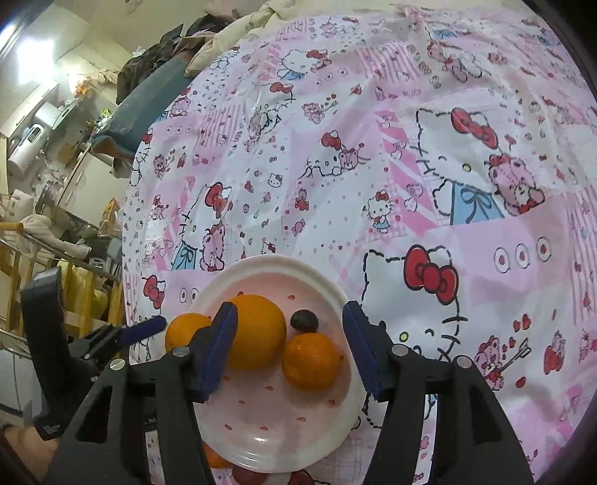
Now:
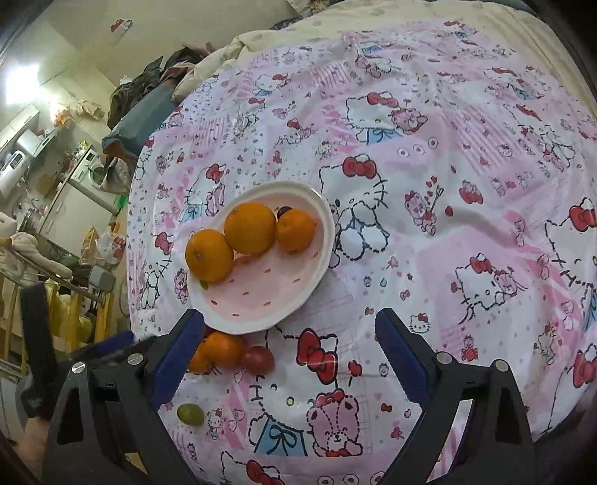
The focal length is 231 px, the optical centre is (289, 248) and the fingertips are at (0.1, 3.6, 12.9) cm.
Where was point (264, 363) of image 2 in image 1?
[252, 481]
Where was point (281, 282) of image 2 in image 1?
[285, 409]
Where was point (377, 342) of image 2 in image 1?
out of view
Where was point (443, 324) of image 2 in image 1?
out of view
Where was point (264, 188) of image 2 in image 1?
[274, 262]
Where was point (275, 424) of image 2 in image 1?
out of view
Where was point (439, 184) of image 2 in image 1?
[528, 337]
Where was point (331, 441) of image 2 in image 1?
out of view
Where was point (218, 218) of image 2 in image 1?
[211, 289]
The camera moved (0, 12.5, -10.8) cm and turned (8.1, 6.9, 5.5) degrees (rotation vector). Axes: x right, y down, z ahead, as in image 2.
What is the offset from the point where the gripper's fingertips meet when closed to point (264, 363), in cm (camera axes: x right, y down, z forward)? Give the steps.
Match in image 1: (252, 481)
Lens distortion: too large to triangulate
Depth ≈ 19.7 cm
Right of the camera ≈ -2.4 cm
Down from the camera ≈ 10.8 cm
Offset = (right, down, depth) - fingertips = (-2.4, 10.8, 19.7) - (0.1, 3.6, 12.9) = (-2.5, 7.2, 6.8) cm
If I closed now, would that point be between the fingertips? no
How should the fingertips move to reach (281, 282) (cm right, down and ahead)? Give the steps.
Match in image 1: (285, 409)
Lens distortion: too large to triangulate
Depth ≈ 24.9 cm
Right of the camera = (x - centre x) × depth / focal length = (281 - 289) × 24.9 / 231 = -0.9 cm
Down from the camera = (y - centre y) × depth / focal length = (282 - 248) × 24.9 / 231 = 3.7 cm
Offset = (right, down, depth) - fingertips = (-0.9, 3.7, 24.9) - (0.1, 3.6, 12.9) = (-1.0, 0.1, 12.0) cm
If I closed now, would that point be between the fingertips? no
